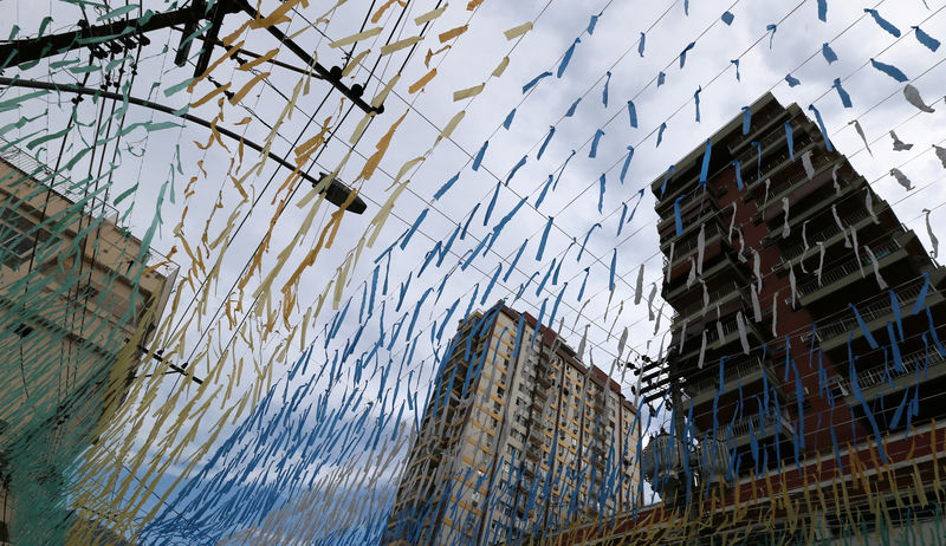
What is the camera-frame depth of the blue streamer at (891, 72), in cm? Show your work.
Edges: (870, 59), (908, 81)
Physical span across the line of sight ≈ 42.8 cm
Span in the image = √((908 − 870)² + (81 − 59)²) = 44 px
Focal length ≈ 510 px
Depth = focal length × physical span / span in the image = 510 × 42.8 / 44 = 496.1 cm
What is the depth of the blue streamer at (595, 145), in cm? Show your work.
Edges: (601, 129), (589, 157)
Physical span across the line of sight ≈ 35.8 cm
Span in the image = √((601 − 589)² + (157 − 129)²) = 30 px
Depth = focal length × physical span / span in the image = 510 × 35.8 / 30 = 608.6 cm
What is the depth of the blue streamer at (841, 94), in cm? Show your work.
Edges: (834, 79), (850, 108)
Physical span across the line of sight ≈ 34.1 cm
Span in the image = √((850 − 834)² + (108 − 79)²) = 33 px
Depth = focal length × physical span / span in the image = 510 × 34.1 / 33 = 527.0 cm
